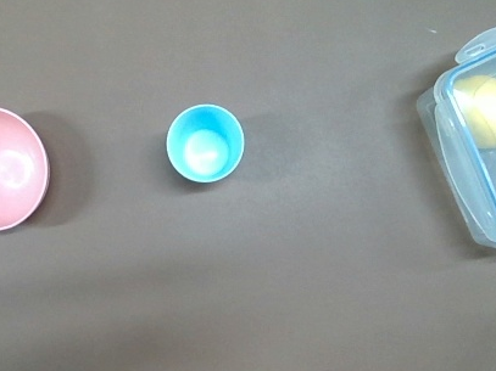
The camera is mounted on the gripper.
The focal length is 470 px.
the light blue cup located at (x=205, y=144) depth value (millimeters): 536
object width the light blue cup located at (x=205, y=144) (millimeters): 83
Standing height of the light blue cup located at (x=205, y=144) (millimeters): 33
